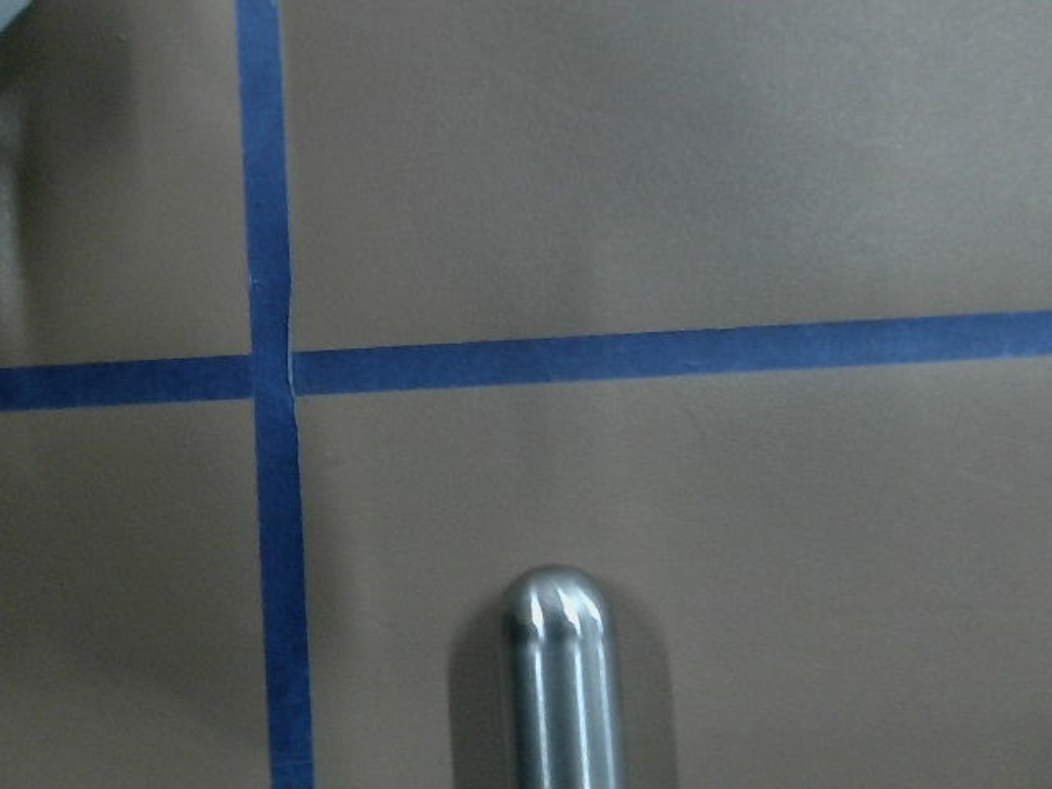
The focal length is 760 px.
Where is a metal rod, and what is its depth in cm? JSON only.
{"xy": [556, 612], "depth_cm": 15.1}
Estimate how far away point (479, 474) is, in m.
0.166
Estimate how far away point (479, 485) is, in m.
0.166
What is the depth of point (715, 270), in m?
0.165
